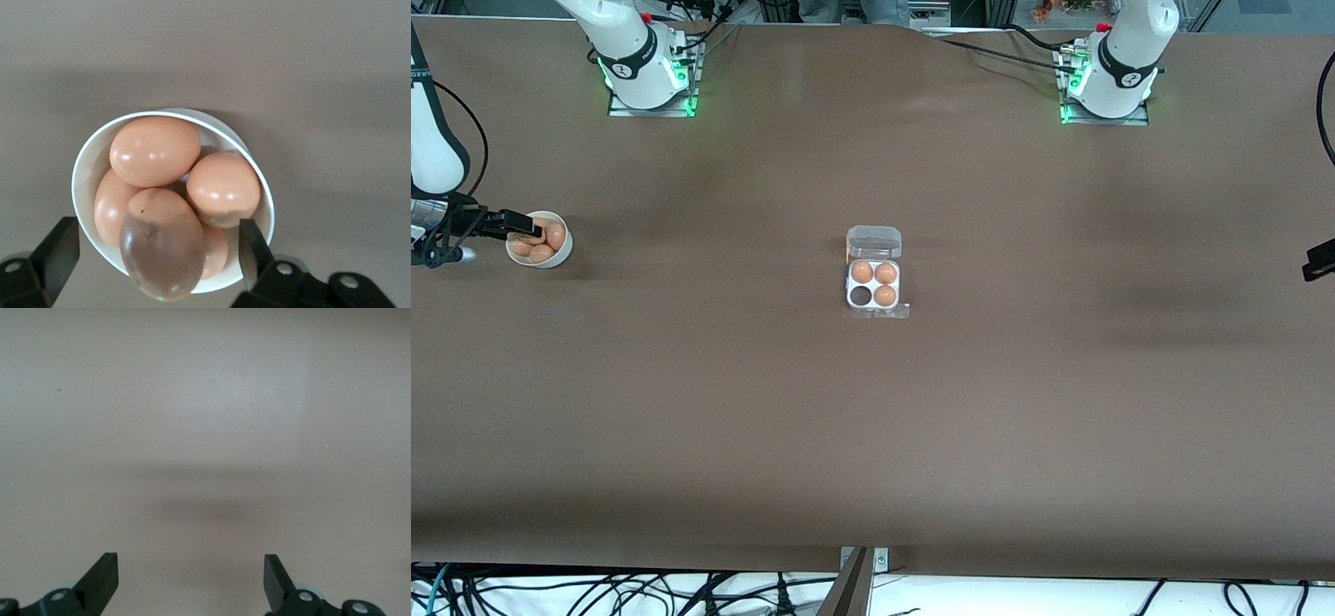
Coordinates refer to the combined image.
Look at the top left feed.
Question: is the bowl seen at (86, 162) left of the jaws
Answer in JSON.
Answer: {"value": true}

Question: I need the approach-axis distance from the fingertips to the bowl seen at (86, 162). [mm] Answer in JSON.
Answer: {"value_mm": 34}

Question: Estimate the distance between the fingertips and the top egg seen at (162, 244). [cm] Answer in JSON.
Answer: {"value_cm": 1.5}

